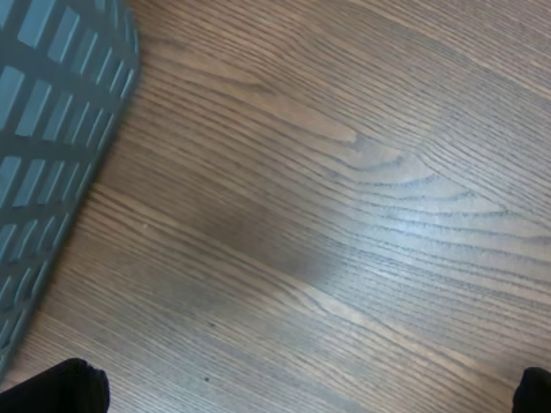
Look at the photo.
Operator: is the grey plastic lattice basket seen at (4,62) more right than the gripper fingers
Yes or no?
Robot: No
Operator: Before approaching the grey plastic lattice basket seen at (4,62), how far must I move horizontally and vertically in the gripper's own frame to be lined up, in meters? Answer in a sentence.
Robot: The gripper should go 0.115 meters to the left and 0.057 meters up.
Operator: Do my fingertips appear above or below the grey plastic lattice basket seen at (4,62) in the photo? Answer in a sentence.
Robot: The fingertips appear below the grey plastic lattice basket seen at (4,62) in the photo.
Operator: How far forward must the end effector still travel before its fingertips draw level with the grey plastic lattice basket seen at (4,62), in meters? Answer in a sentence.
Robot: In the gripper's forward direction, the gap from the tips to the grey plastic lattice basket seen at (4,62) measures 0.106 meters.
